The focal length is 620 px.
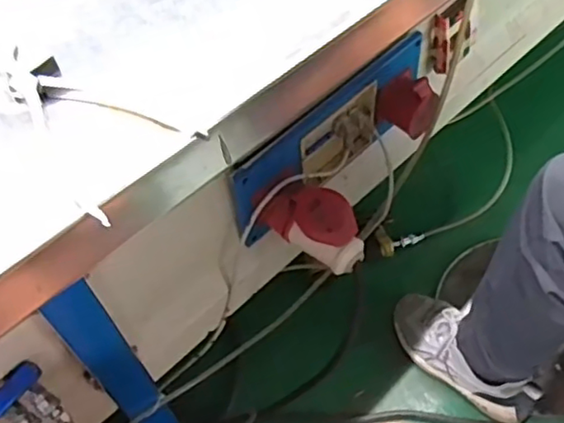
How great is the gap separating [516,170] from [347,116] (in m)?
0.565

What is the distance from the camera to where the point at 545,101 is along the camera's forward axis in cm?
122.2

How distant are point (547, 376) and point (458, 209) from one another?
0.374 m

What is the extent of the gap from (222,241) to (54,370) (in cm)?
26.1

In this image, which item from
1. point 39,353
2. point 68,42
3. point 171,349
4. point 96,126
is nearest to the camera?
point 96,126

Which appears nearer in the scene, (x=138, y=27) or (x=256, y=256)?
(x=138, y=27)

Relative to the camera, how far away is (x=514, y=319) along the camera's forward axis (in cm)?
83.3

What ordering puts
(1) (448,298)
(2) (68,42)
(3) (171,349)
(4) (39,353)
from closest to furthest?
(2) (68,42)
(4) (39,353)
(3) (171,349)
(1) (448,298)

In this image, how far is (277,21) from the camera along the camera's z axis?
19.79 inches

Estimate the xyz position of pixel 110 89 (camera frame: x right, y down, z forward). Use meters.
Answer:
(-0.125, -0.089, 0.460)

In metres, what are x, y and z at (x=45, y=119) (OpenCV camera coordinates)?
(-0.164, -0.064, 0.441)

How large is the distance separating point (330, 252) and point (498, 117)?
0.680 metres

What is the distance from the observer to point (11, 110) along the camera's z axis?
455 mm

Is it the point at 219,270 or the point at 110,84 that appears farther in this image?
the point at 219,270

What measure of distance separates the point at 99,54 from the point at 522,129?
99.0 centimetres

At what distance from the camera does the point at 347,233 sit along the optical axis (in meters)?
0.752

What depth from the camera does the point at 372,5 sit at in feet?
1.678

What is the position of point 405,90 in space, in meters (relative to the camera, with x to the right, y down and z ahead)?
(0.179, -0.176, 0.901)

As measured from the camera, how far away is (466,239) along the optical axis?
1.268m

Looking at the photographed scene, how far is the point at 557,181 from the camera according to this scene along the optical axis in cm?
63.2

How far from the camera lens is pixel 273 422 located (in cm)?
103.0

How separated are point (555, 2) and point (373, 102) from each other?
2.061ft

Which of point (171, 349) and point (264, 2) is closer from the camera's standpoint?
point (264, 2)
